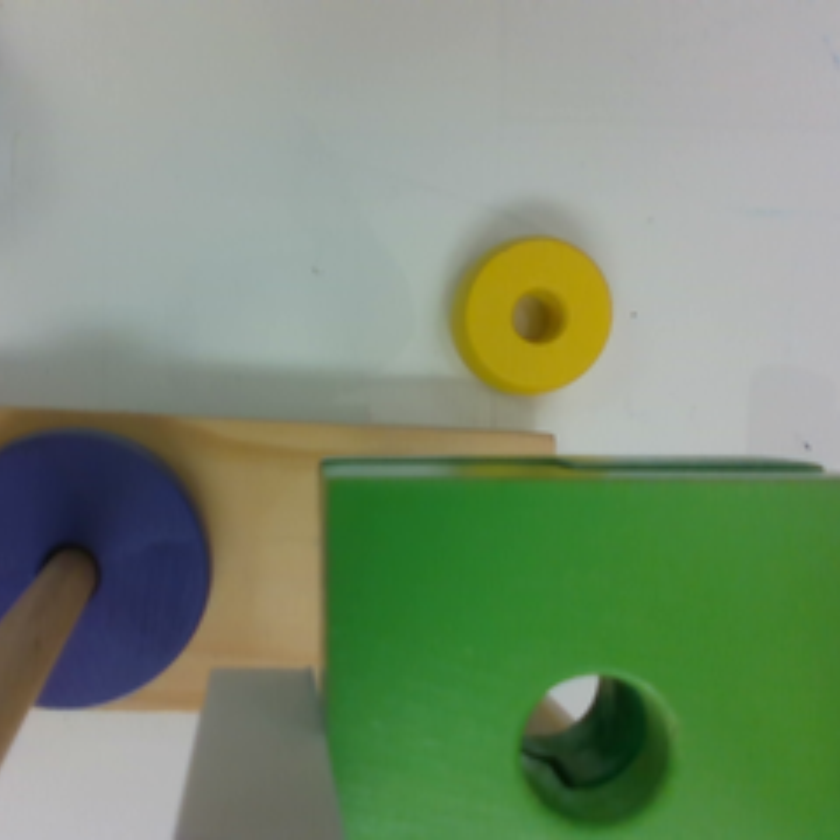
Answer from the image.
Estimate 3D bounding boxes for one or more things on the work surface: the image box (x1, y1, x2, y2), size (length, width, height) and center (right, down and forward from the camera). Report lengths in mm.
1. yellow round ring: [452, 238, 612, 396], [46, 43, 18], [31, -31, 329] mm

